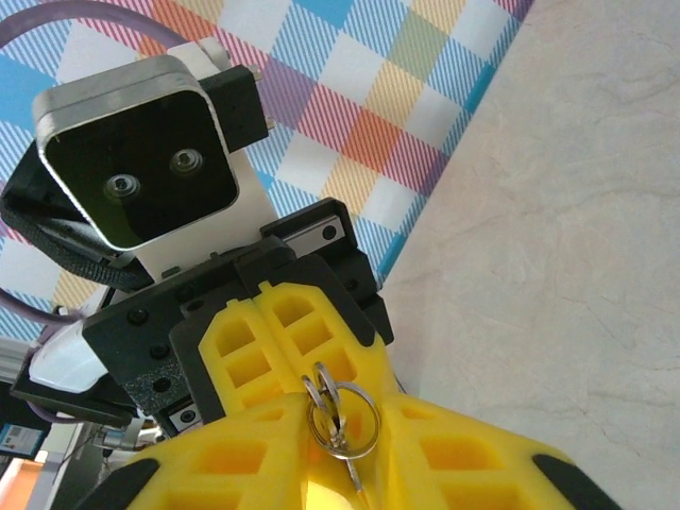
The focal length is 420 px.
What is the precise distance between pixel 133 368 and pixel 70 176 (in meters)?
0.068

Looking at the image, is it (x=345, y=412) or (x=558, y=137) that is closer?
(x=345, y=412)

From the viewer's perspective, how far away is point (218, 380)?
10.9 cm

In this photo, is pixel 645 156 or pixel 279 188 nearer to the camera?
pixel 645 156

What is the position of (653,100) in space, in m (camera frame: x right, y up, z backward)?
(0.319, 0.156, -0.413)

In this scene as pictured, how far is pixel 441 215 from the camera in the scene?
679mm

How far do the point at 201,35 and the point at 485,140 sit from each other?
0.462 m

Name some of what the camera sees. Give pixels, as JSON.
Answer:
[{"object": "key ring", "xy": [342, 418]}]

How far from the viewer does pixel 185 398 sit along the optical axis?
15.9 centimetres

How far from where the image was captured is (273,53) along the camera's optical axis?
0.661 metres

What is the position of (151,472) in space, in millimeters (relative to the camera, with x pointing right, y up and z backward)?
(-27, -32, -61)

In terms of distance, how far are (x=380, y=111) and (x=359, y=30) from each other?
5.23 inches

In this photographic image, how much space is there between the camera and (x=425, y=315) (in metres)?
0.623

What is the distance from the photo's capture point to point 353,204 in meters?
0.778

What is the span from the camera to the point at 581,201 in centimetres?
44.7

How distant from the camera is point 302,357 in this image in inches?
4.36

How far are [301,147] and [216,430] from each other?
684 mm

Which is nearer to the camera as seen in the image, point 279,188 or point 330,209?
point 330,209
